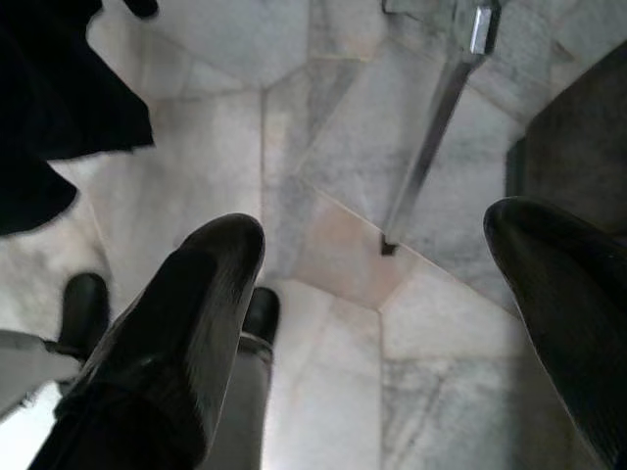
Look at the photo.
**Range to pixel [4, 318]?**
Roughly 577 mm.

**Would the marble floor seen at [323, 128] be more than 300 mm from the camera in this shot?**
yes

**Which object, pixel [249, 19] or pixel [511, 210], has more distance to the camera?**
Pixel [249, 19] is the farther one.

